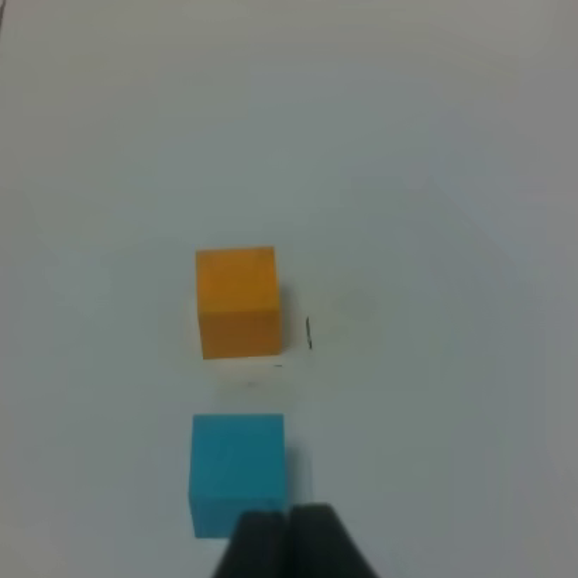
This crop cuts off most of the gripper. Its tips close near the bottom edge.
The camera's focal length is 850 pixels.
Is my hand nearer to the orange block at (x=240, y=323) or to the blue block at (x=237, y=478)?
blue block

